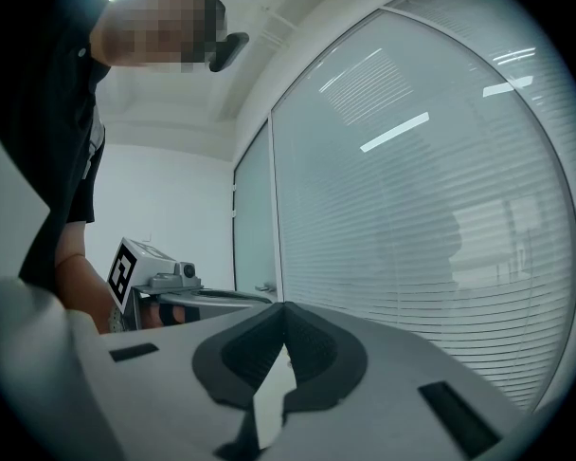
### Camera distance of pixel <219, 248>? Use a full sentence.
The camera is separated from pixel <219, 248> by 142.4 cm.

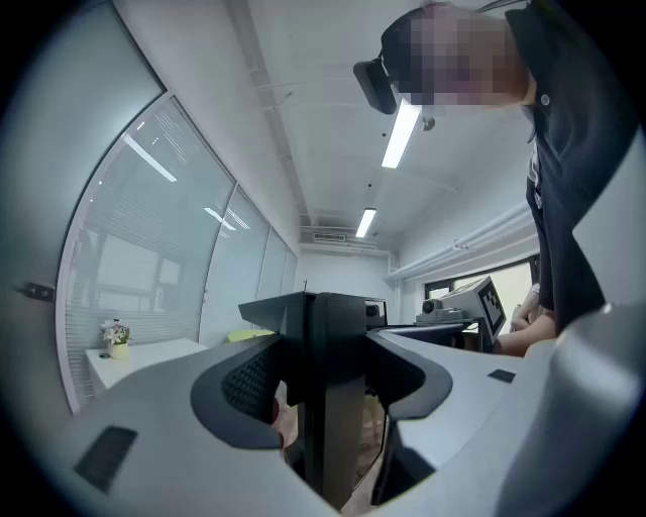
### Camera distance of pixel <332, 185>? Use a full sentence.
The camera is separated from pixel <332, 185> by 284.8 cm.

